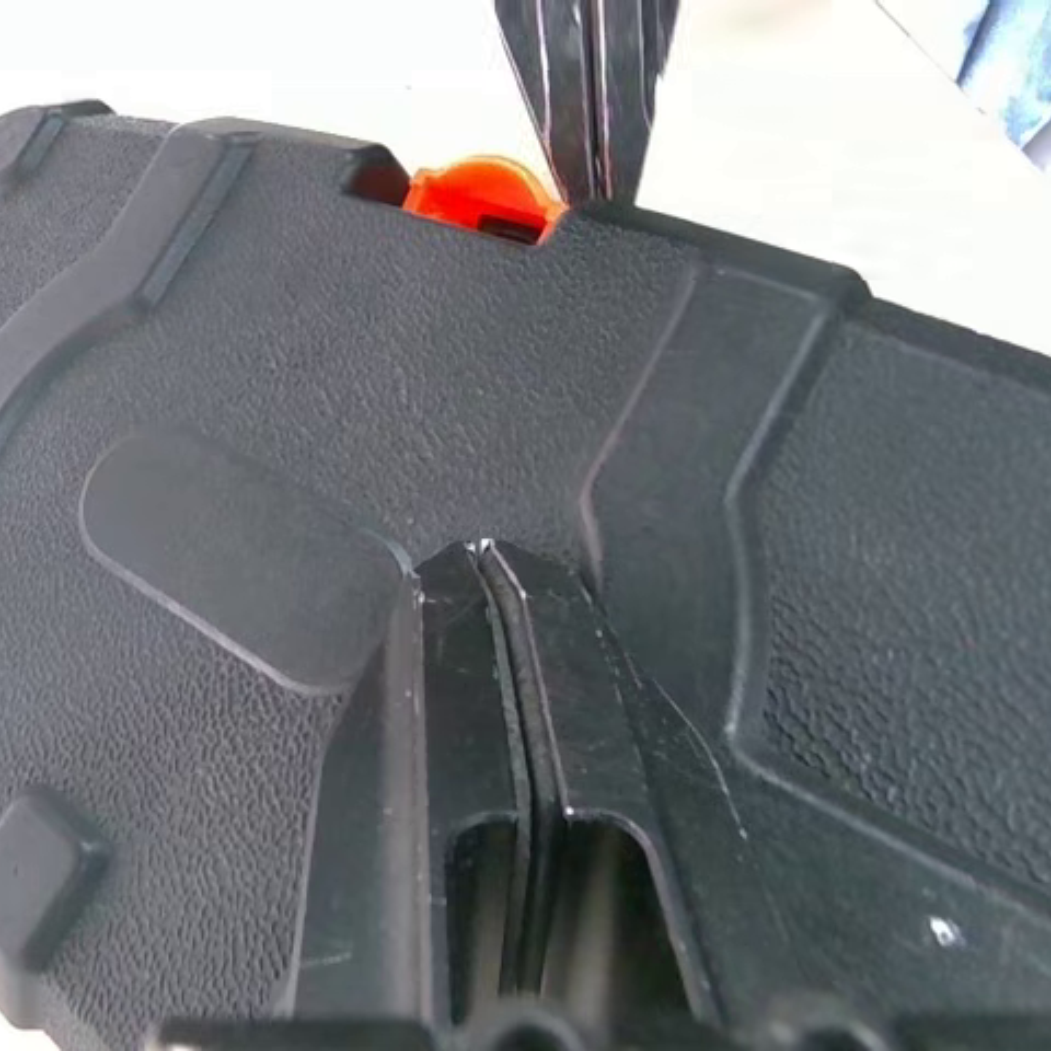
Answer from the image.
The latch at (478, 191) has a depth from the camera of 5.1 inches.
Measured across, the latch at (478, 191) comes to 0.4 inches.
